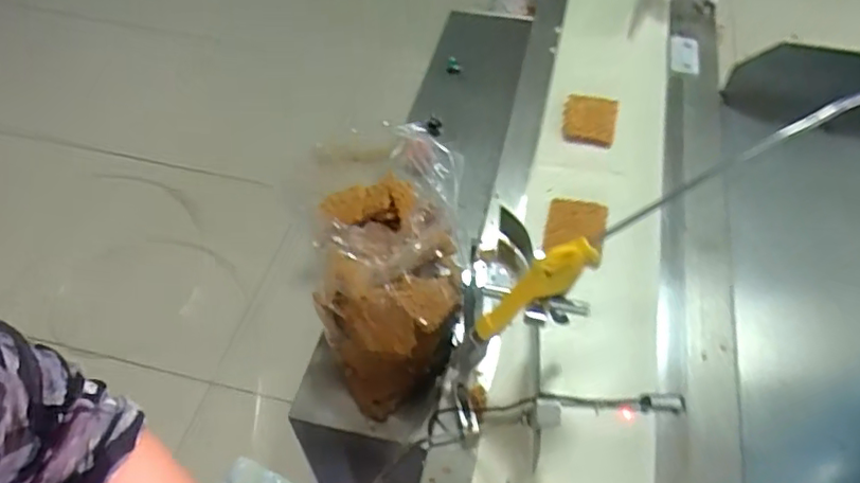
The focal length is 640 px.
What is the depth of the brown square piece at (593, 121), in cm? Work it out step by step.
Endpoints: (562, 116), (616, 125)
Physical size ≈ 7.6 cm
Size in pixels = √((616 − 562)² + (125 − 116)²) = 55 px
Distance = focal length × physical size / size in pixels = 640 × 7.6 / 55 = 88.4 cm
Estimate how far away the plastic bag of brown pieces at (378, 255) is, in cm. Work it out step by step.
Endpoints: (393, 131), (393, 412)
Physical size ≈ 30.5 cm
Size in pixels = 412 − 131 = 281 px
Distance = focal length × physical size / size in pixels = 640 × 30.5 / 281 = 69.5 cm
